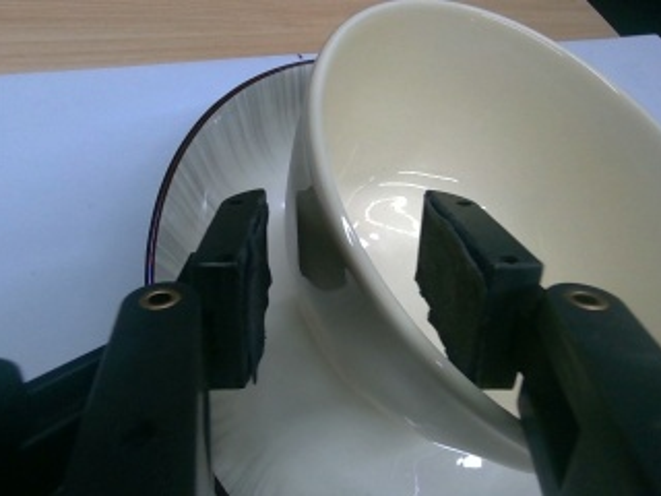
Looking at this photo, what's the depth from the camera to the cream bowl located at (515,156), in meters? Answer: about 0.139 m
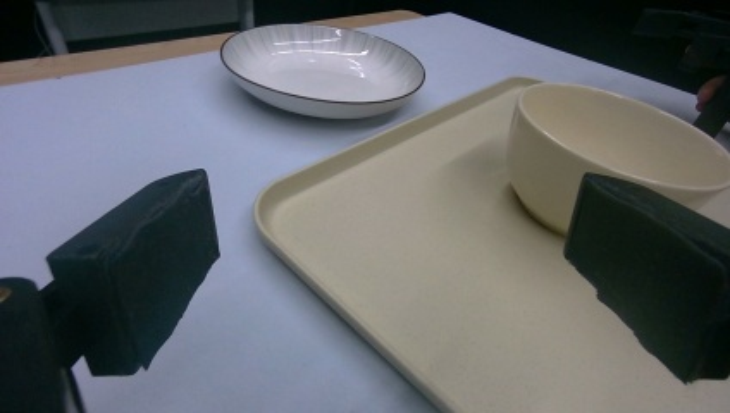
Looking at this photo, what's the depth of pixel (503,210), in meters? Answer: about 0.251 m
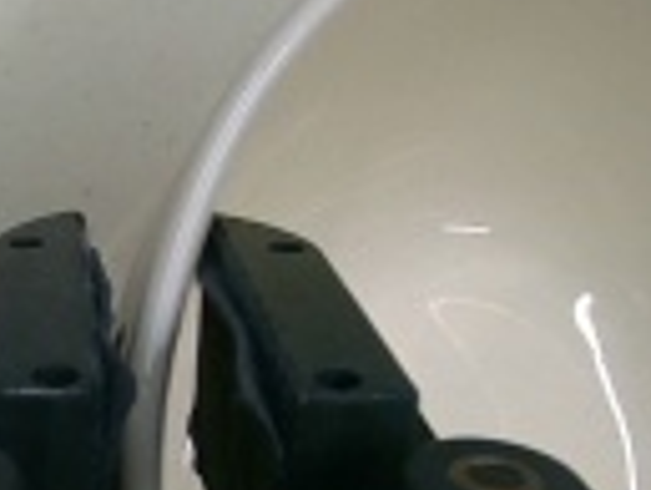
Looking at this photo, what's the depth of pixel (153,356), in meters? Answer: about 0.093 m
